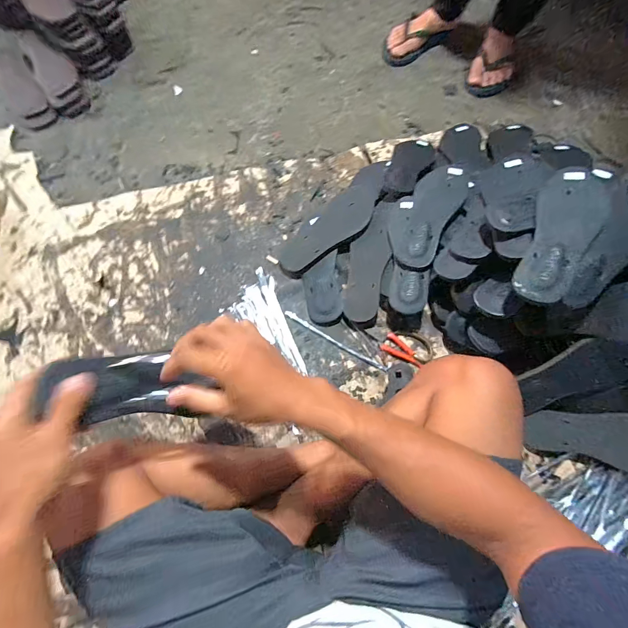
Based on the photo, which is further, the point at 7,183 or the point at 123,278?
the point at 7,183

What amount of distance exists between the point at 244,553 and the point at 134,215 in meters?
0.701

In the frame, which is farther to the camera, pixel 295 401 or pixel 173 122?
pixel 173 122

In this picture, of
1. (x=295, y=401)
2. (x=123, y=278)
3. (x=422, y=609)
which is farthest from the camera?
(x=123, y=278)

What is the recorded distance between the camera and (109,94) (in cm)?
88.8

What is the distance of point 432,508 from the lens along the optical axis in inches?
12.08

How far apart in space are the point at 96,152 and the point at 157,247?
0.322 metres

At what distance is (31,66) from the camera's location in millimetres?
895

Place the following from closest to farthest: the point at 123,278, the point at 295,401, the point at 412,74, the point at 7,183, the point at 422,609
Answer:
1. the point at 295,401
2. the point at 422,609
3. the point at 123,278
4. the point at 7,183
5. the point at 412,74

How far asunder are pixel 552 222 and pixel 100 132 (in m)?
1.006

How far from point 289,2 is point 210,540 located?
1.339 metres

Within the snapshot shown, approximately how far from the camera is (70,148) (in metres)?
0.842

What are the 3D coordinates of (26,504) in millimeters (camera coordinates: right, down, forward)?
(-236, 156, 281)

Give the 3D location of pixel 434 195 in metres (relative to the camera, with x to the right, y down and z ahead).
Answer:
(0.238, -0.236, 0.679)

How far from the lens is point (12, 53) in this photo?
0.911 m

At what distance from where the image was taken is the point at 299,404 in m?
0.326

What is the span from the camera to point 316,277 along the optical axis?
2.369 feet

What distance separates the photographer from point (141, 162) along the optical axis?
82.9 cm

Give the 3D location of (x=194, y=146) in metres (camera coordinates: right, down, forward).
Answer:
(-0.298, -0.418, 0.855)

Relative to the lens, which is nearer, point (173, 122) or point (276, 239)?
point (276, 239)

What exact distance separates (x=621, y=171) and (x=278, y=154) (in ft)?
2.804

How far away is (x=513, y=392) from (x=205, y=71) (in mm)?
1044

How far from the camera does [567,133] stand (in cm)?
86.6
